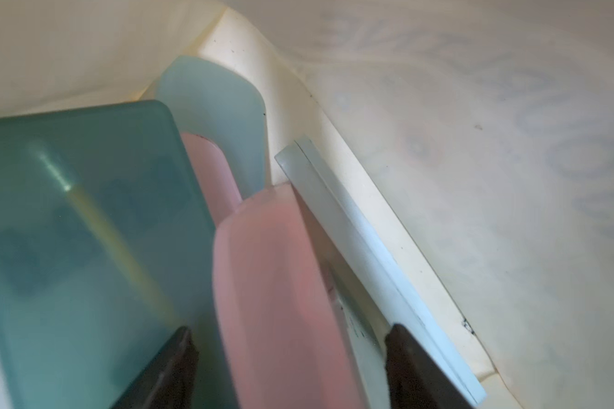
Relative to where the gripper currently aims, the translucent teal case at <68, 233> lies 6.5 centimetres left and 3.3 centimetres up.
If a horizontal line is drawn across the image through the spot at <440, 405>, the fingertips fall above it.
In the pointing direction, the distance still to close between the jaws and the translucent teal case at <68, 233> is 0.9 centimetres.
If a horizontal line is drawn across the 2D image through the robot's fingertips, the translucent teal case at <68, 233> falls above it.
